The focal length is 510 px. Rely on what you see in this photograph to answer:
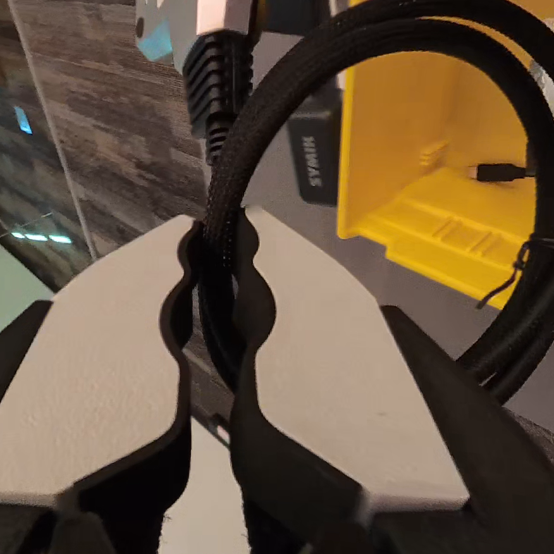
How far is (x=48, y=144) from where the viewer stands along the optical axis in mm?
2778

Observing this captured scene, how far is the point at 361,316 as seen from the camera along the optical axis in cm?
9.6

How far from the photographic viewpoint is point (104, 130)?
222.0 centimetres

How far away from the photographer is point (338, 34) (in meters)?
0.117

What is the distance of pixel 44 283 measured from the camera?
167.14 inches

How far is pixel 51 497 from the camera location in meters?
0.061

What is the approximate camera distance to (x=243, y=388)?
0.078 metres

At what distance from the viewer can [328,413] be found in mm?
77
